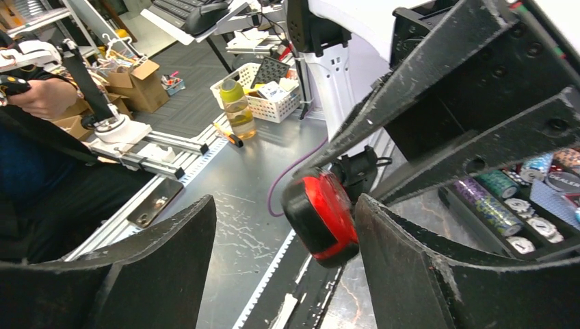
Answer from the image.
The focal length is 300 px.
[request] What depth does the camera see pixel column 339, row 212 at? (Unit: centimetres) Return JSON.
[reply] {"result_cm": 11.3}
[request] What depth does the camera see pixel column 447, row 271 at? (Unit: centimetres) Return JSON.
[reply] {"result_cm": 6.2}
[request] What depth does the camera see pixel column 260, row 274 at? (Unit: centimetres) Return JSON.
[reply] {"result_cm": 57.0}
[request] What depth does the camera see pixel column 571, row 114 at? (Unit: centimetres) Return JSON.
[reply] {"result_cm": 11.2}
